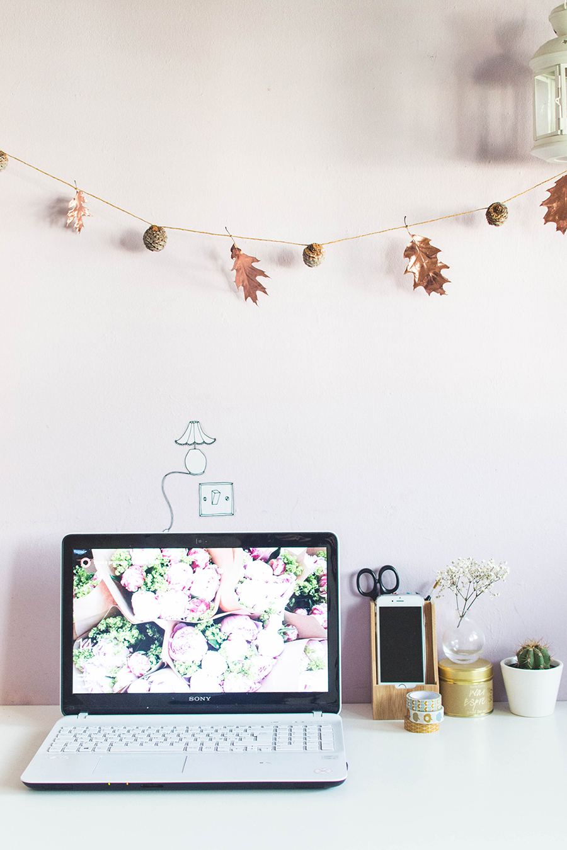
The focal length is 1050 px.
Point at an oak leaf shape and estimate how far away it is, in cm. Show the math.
Location: (425, 265)
Endpoints: (411, 233), (438, 294)
Apparent size = sqrt((438 - 411)**2 + (294 - 233)**2) = 67 px
True size ~ 9.5 cm
Depth = focal length * true size / apparent size = 1050 * 9.5 / 67 = 148.9 cm
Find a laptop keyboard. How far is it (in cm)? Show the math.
Location: (196, 738)
Endpoints: (51, 743), (331, 738)
Apparent size = sqrt((331 - 51)**2 + (743 - 738)**2) = 280 px
True size ~ 36.5 cm
Depth = focal length * true size / apparent size = 1050 * 36.5 / 280 = 136.9 cm
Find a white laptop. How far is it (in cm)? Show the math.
Location: (197, 665)
Endpoints: (62, 695), (337, 629)
Apparent size = sqrt((337 - 62)**2 + (695 - 629)**2) = 283 px
True size ~ 38.7 cm
Depth = focal length * true size / apparent size = 1050 * 38.7 / 283 = 143.6 cm
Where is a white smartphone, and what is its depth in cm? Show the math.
Location: (400, 640)
Endpoints: (399, 594), (401, 687)
Apparent size = sqrt((401 - 399)**2 + (687 - 594)**2) = 93 px
True size ~ 13.1 cm
Depth = focal length * true size / apparent size = 1050 * 13.1 / 93 = 147.9 cm
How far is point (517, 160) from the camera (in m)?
1.534
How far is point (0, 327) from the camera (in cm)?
153.3
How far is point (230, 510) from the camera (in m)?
1.535
